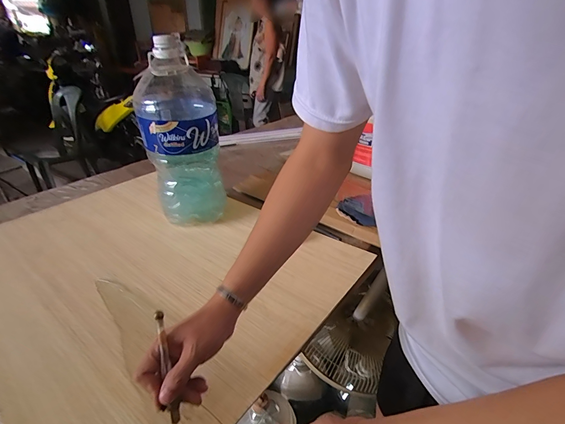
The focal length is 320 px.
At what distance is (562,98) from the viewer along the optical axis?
0.15 meters

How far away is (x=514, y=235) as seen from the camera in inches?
7.54

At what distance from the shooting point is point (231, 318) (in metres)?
0.41

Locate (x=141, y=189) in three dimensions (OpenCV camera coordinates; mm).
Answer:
(-428, -66, 963)

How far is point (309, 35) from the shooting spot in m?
0.30

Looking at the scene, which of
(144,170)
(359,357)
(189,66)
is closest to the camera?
(189,66)

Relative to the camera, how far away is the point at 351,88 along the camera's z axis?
31.0cm

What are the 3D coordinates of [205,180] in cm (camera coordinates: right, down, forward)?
(-17.9, -7.2, 74.1)

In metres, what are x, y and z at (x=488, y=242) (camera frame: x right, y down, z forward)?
(0.135, 0.020, 0.206)

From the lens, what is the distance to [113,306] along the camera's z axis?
0.56 metres

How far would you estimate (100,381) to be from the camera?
0.44m

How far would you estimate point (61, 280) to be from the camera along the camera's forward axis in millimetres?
622

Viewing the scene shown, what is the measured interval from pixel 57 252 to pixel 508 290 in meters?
0.82

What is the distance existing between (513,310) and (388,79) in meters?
0.19

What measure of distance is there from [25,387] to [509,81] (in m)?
0.62

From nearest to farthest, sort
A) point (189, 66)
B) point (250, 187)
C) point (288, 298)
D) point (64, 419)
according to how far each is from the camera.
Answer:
point (64, 419) → point (288, 298) → point (189, 66) → point (250, 187)

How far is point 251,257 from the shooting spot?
41.4 centimetres

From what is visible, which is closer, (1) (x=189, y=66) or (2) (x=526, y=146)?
(2) (x=526, y=146)

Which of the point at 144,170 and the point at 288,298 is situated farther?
the point at 144,170

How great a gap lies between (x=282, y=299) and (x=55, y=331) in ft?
1.26

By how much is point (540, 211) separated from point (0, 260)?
2.963 feet

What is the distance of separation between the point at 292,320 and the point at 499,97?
0.45 meters

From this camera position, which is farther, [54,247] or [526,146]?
[54,247]
